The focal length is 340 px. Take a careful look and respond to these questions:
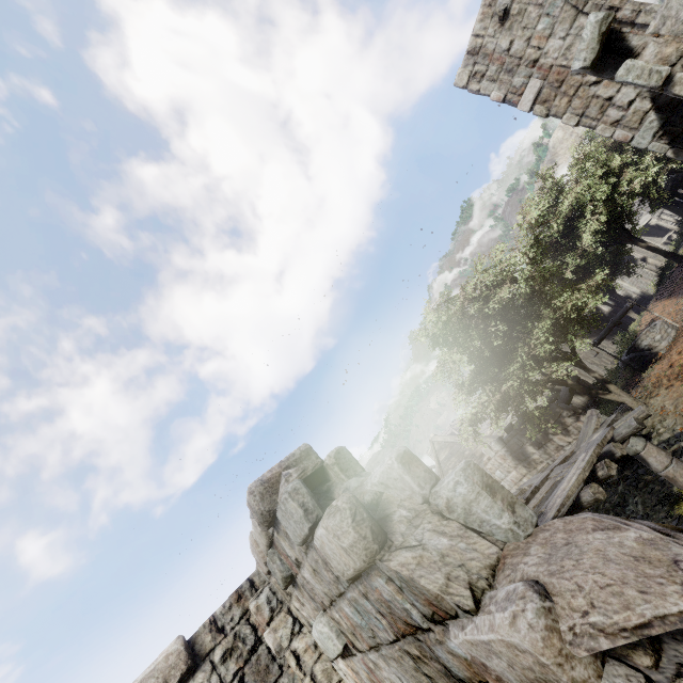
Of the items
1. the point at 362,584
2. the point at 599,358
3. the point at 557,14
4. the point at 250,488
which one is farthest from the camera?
the point at 599,358

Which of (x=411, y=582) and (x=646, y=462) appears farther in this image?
(x=646, y=462)

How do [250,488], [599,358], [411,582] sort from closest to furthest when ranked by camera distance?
[411,582] → [250,488] → [599,358]

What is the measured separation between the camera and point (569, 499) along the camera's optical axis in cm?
570

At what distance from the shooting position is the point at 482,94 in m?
9.88

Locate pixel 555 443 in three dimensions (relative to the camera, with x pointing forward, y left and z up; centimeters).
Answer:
(1178, -738, -352)

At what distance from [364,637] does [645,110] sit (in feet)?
37.4

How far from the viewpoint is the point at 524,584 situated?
4.74 feet

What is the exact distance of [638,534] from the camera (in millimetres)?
1427

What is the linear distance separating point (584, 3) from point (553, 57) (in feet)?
3.21

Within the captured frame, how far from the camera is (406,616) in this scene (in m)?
2.10

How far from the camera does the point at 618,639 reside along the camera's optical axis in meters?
1.17

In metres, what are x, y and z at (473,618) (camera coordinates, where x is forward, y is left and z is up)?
(1.57, -0.61, -1.28)

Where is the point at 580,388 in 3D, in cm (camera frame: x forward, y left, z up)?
(1158, -809, -161)

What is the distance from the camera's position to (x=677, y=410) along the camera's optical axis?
9.69 m

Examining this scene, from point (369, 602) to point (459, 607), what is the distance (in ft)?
3.45

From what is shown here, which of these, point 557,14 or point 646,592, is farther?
point 557,14

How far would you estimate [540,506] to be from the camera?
22.5 ft

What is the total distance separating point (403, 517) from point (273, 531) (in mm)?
1995

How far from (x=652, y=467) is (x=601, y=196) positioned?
14.7 meters

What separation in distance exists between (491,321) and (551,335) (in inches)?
69.5

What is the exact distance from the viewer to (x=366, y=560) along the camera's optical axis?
2.05 m

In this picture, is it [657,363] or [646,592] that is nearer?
[646,592]
